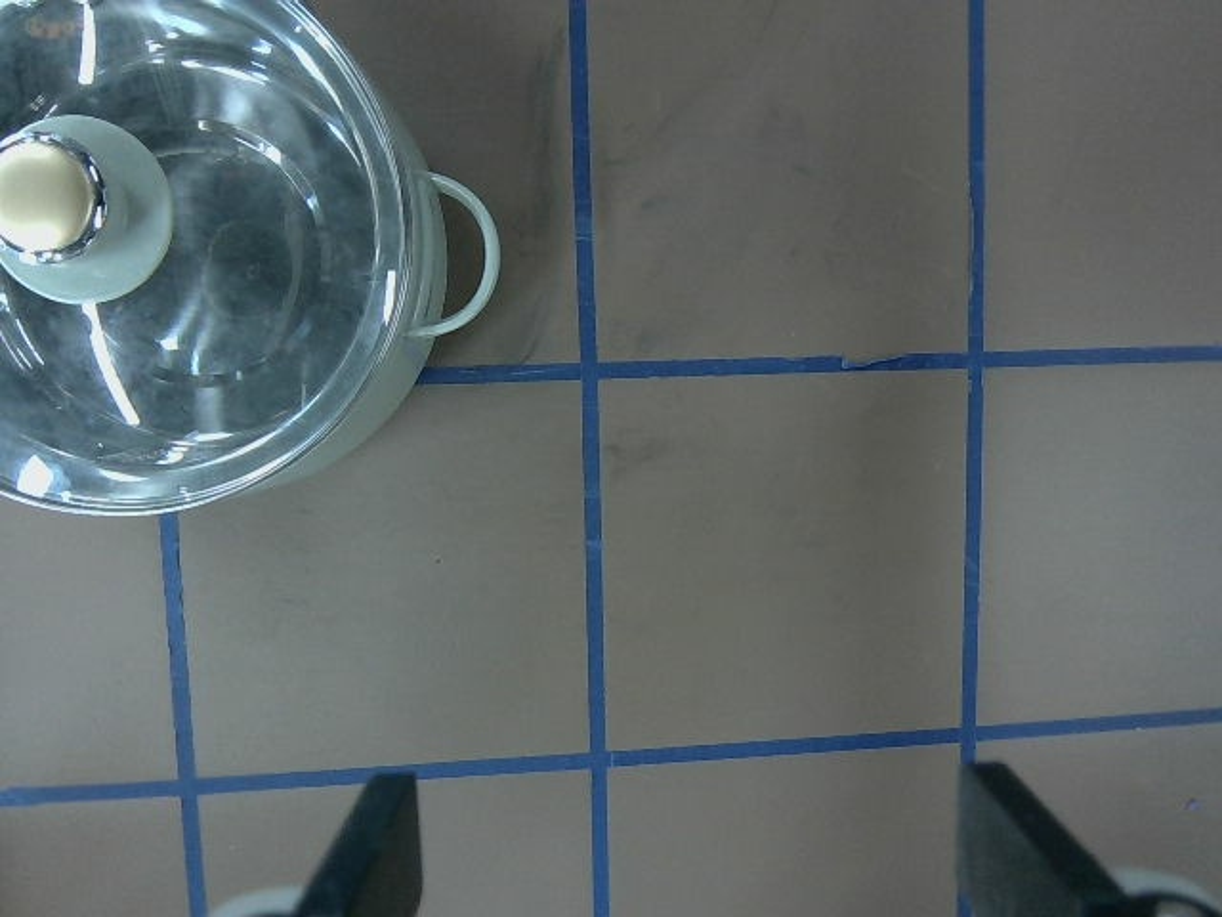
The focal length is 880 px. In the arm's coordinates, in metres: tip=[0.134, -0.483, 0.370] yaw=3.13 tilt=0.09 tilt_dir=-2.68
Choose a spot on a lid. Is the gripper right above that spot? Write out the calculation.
Lid: at (210, 256)
Where the gripper would land: (586, 527)
Error right in the image ~ -0.182 m
Error up in the image ~ 0.145 m
Image right, in the arm's axes = (cos(yaw), sin(yaw)) = (cos(3.13), sin(3.13)) = (-1.000, 0.012)
Image up, in the arm's axes = (-sin(yaw), cos(yaw)) = (-0.012, -1.000)
Move = error right * image right + error up * image up = -0.182 * (-1.000, 0.012) + 0.145 * (-0.012, -1.000) = (0.180, -0.147) m
Target = tip + move = (0.134, -0.483) + (0.180, -0.147) = (0.314, -0.630) m
Length of the move = sqrt(0.180**2 + (-0.147)**2) = 0.232 m
Lined up (within 0.02 m)? 0.232 >= 0.02, so no
